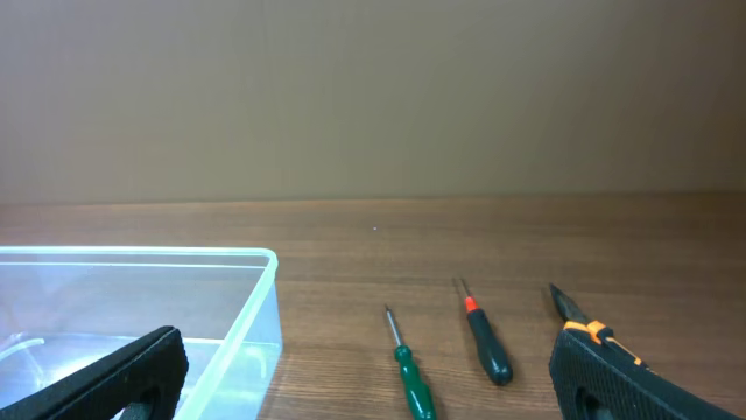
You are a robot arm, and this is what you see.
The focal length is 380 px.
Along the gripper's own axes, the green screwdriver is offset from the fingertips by 34 millimetres right, 168 millimetres down and 129 millimetres forward.
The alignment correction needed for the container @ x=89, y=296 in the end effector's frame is 265 millimetres left and 150 millimetres down.
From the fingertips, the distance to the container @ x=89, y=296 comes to 370 millimetres.
